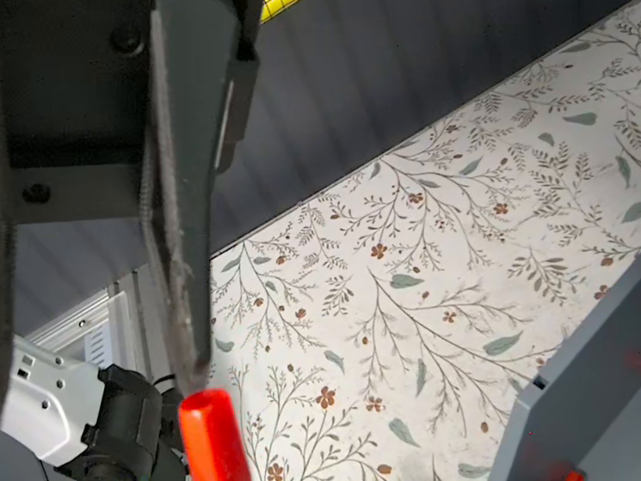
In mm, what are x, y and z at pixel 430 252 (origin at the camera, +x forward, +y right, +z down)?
(620, 106, 9)

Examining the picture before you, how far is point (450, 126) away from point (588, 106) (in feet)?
0.466

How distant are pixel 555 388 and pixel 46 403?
13.37 inches

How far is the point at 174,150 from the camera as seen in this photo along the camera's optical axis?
11.7 centimetres

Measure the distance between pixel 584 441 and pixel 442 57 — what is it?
0.462m

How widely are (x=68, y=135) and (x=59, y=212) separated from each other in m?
0.020

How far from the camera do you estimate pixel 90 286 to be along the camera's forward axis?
0.755 metres

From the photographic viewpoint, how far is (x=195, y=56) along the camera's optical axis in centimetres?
12.7

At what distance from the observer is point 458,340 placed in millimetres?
548

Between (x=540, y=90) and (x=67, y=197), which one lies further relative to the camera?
(x=540, y=90)

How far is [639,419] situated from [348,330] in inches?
9.45

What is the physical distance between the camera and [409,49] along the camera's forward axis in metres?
0.728

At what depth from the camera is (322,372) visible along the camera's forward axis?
0.574 m

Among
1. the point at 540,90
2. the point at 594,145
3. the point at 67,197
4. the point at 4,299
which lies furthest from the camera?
the point at 540,90

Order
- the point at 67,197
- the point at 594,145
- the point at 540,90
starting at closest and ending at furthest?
the point at 67,197
the point at 594,145
the point at 540,90

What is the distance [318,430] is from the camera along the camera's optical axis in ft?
1.762

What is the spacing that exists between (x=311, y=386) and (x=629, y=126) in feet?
1.310

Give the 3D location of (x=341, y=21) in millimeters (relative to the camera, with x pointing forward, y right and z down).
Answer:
(671, 19, -238)

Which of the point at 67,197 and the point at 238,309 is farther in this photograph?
the point at 238,309

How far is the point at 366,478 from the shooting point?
498mm

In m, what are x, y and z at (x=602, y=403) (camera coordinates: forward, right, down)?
(0.439, 0.186, 0.102)

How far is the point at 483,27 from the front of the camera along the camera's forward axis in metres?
0.748

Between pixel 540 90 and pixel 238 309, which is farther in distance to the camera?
pixel 540 90
